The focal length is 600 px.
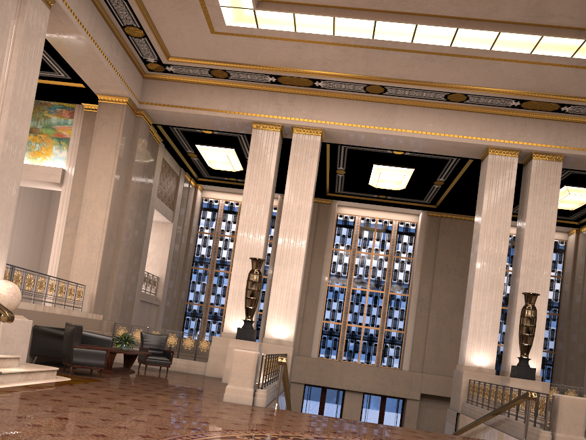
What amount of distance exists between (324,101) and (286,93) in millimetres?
974

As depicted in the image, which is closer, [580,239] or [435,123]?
[435,123]

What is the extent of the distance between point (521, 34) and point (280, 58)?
199 inches

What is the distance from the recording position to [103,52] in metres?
13.0

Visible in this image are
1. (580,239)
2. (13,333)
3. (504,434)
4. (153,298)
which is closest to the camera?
(13,333)

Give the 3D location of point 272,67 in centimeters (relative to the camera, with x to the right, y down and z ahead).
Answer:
(-48, -349, 1441)

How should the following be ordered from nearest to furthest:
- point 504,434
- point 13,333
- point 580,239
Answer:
point 13,333 < point 504,434 < point 580,239

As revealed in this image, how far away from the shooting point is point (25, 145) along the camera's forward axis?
10.4 m

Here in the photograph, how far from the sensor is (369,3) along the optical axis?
11731 mm

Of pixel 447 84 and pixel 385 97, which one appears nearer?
pixel 447 84

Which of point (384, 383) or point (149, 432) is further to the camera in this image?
point (384, 383)

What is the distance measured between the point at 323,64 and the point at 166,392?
8401mm

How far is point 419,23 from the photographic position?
11897 millimetres

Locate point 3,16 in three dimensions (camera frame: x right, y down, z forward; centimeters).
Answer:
(-443, -307, 951)

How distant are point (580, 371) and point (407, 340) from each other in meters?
5.51

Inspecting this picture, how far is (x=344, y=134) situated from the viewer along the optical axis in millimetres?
15250

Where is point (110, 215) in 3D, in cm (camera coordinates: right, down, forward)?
(-439, -10, 1437)

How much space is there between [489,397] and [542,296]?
139 inches

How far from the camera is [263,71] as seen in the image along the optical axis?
14522 millimetres

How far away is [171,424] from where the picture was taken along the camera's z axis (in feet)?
19.1

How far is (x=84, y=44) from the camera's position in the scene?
12385 millimetres

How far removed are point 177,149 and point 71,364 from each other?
10365 mm

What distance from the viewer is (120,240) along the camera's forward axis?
14.8 meters
